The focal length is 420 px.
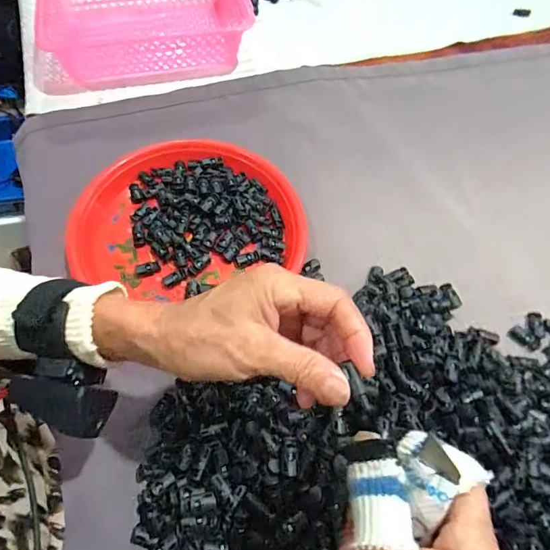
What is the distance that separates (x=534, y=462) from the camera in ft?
1.223

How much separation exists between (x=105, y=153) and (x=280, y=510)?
46.6 cm

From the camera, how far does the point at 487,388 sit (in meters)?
0.405

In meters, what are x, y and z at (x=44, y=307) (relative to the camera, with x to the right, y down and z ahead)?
(-0.142, 0.019, 0.244)

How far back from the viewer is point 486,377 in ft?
1.352

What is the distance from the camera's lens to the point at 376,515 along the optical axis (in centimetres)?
19.8

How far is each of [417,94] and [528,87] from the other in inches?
7.44

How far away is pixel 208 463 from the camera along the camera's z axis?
0.358 meters

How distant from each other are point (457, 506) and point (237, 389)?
0.217m

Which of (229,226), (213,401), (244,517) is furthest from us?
(229,226)

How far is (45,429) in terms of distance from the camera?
0.367 meters

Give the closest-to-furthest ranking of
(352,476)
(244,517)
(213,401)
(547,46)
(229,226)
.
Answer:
(352,476) < (244,517) < (213,401) < (229,226) < (547,46)

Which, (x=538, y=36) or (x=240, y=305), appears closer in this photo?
(x=240, y=305)

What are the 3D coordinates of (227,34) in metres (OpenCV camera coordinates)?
(-0.072, -0.352, 0.566)

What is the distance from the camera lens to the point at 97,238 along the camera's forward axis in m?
0.456

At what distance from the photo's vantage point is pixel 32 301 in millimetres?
244

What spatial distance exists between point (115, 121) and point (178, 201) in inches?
7.04

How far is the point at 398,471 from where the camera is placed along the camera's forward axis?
21.1 centimetres

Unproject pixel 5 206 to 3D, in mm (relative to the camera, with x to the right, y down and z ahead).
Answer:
(-574, -146, 815)

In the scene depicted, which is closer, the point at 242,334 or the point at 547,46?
the point at 242,334

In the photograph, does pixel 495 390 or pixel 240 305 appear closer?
pixel 240 305

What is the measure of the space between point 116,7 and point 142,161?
0.378m

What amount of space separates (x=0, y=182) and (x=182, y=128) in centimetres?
55.0
